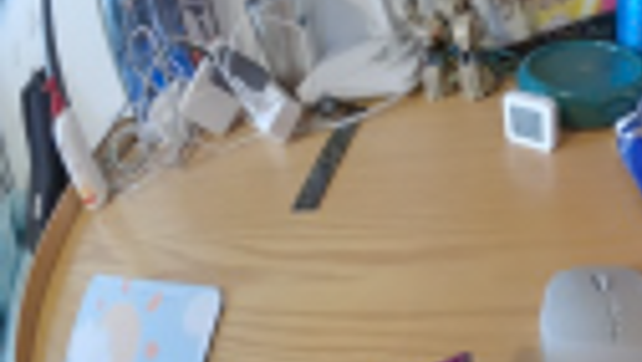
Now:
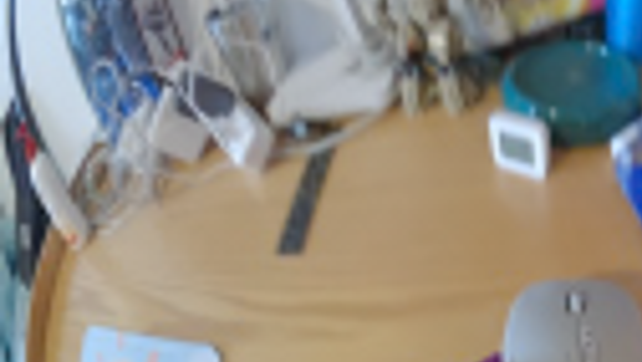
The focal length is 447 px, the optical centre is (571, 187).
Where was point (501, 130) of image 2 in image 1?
[513, 104]
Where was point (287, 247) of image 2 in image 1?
[303, 204]
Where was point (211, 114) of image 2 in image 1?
[243, 83]
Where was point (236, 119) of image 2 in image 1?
[267, 94]
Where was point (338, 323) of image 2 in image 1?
[343, 268]
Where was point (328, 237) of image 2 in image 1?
[344, 196]
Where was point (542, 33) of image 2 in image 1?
[558, 31]
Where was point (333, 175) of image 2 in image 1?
[354, 146]
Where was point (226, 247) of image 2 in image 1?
[245, 204]
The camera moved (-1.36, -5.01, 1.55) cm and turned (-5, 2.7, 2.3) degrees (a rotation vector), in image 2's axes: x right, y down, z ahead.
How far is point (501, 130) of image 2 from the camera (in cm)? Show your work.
Match in image 1: (513, 104)
Lens distortion: small
Without the rotation = (513, 104) rotated by (5, -2.7, -2.3) degrees = (486, 65)
Disparity in y = 65 − 130 = -65 px
Pixels from centre = 65 − 187 = -122 px
Depth = (focal length × move down − pixels from centre × move ahead) ÷ disparity = (447 × (-5.01) − (-122) × 1.55) ÷ (-65) = (-2239.47 − (-189.1)) ÷ (-65) = -2050.37 ÷ (-65) = 31.5 cm
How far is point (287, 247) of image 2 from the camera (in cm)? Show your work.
Match in image 1: (303, 204)
Lens distortion: too large to triangulate
Depth ≈ 28.7 cm
